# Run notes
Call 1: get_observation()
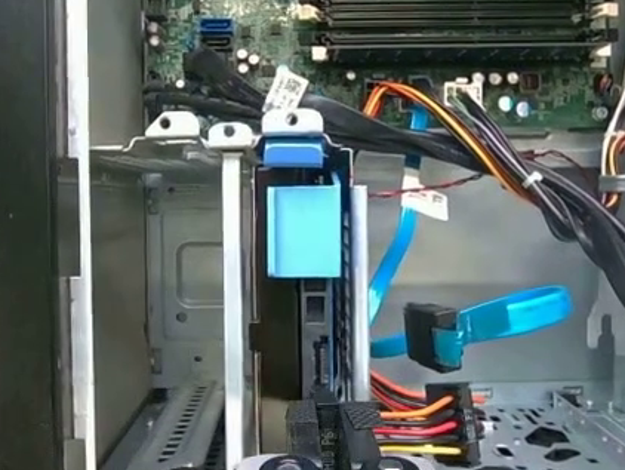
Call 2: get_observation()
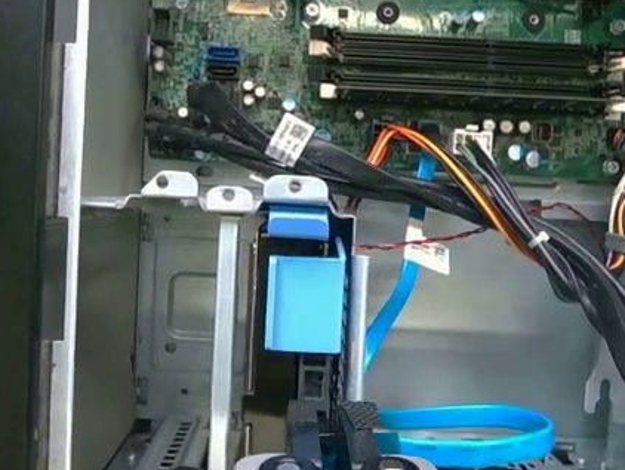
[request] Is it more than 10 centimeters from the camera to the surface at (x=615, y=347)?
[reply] Yes
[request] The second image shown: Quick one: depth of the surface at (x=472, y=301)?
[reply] About 32 centimeters.
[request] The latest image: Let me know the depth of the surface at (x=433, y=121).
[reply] 28 centimeters, roughly.
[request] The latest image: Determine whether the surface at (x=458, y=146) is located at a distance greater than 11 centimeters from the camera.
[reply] Yes
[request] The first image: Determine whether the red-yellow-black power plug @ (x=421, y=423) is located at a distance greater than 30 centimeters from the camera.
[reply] No
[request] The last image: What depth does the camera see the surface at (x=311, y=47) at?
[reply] Somewhere near 28 centimeters.
